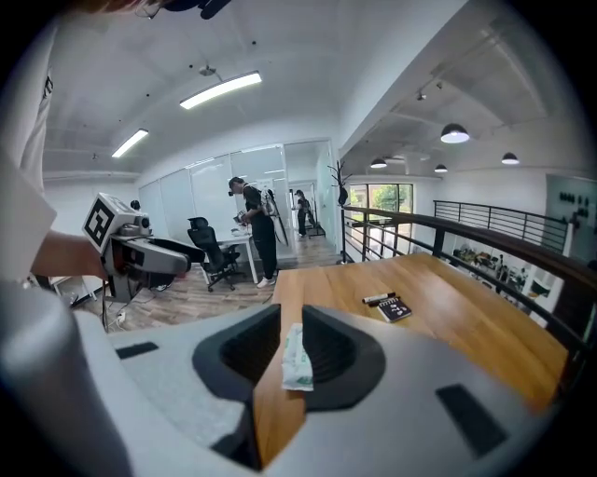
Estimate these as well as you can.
Compute the depth of the surface at (193,306) in camera coordinates.
Answer:
1.69 m from the camera.
Can you tell how far the surface at (360,211) is from the camera?
Answer:
2.03 m, roughly.
How much farther into the scene does the surface at (370,171) lie than the surface at (180,313)?
Answer:
About 2.75 m further away.
Would you say the surface at (395,162) or the surface at (375,206) is farther from the camera?
Answer:
The surface at (375,206) lies farther out.
How far would I have to move to get from the surface at (370,171) to the surface at (294,192) in a straight line?
Answer:
Around 2.83 m.
Could you estimate how far the surface at (294,192) is from the camera?
Answer:
About 4.23 m.
